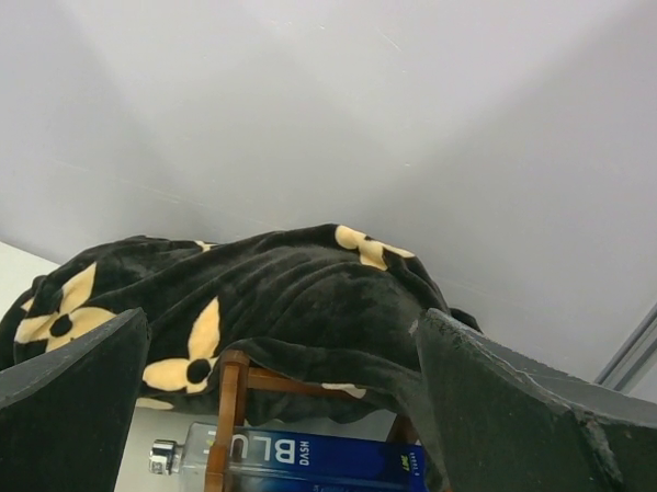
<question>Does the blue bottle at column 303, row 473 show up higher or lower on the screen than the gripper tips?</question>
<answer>lower</answer>
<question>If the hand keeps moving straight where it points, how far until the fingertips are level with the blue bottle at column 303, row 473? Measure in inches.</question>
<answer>2.1 inches</answer>
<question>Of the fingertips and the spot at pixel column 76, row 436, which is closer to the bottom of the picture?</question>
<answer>the spot at pixel column 76, row 436</answer>
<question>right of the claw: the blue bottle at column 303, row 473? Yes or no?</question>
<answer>yes</answer>
